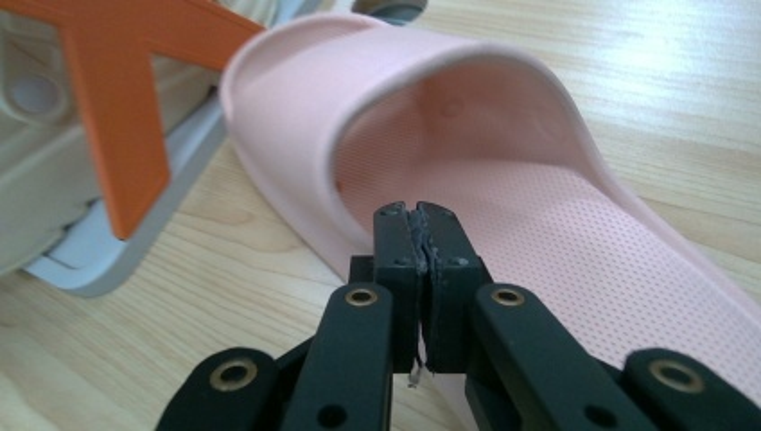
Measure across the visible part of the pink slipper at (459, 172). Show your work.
True span ≈ 20.2 cm
Edge pixels: (221, 94), (694, 249)
Apparent span = √((694 - 221)² + (249 - 94)²) = 498 px
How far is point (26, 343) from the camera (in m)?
0.183
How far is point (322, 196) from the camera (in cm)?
9.2
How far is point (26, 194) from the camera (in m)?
0.172
